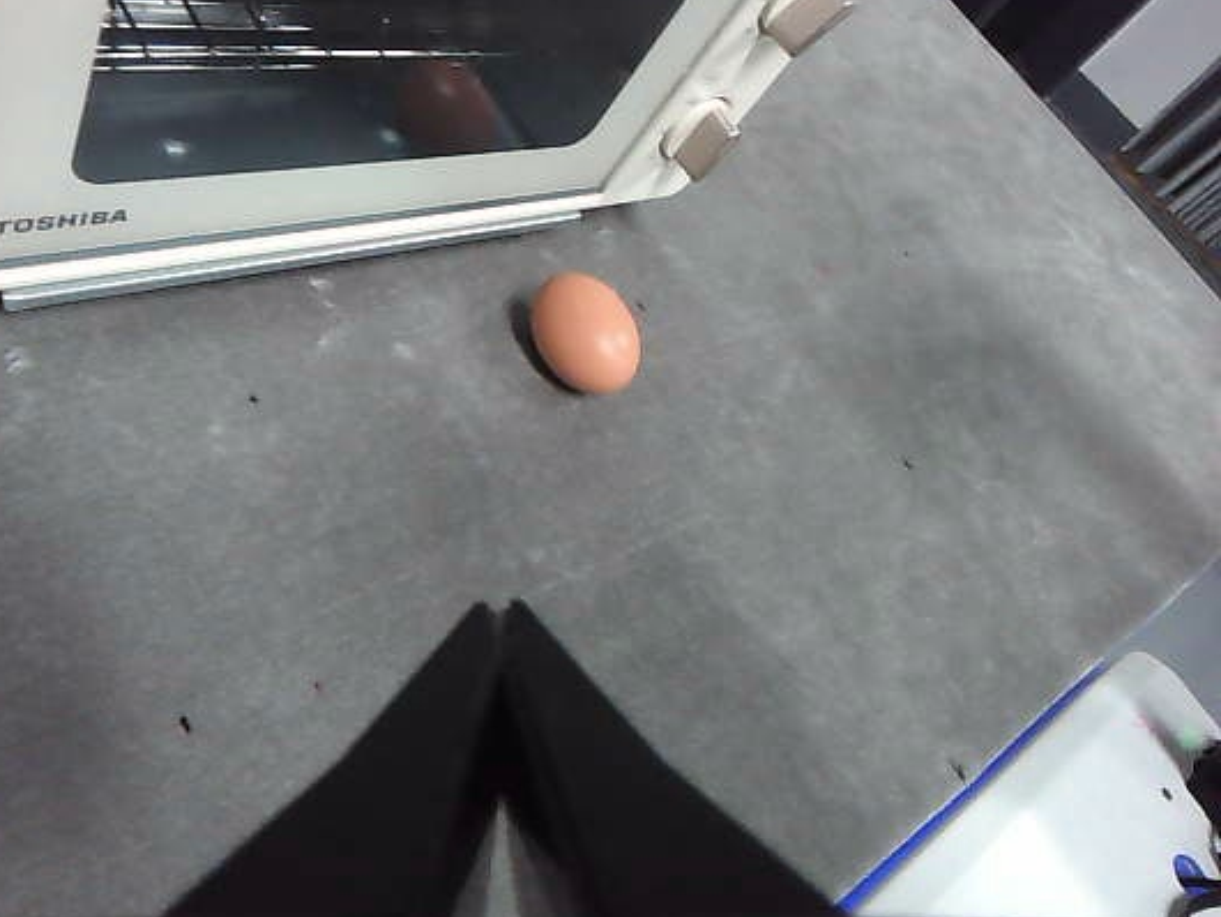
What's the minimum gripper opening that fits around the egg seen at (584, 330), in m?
0.057 m
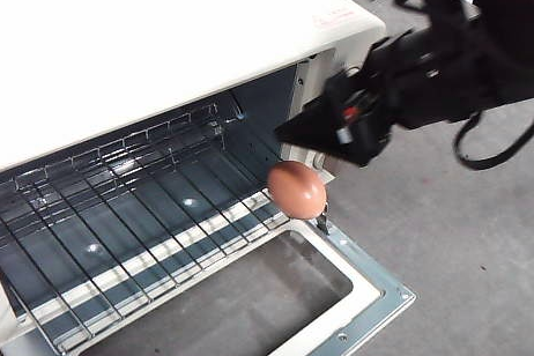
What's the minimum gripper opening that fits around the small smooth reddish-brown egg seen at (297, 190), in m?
0.042 m
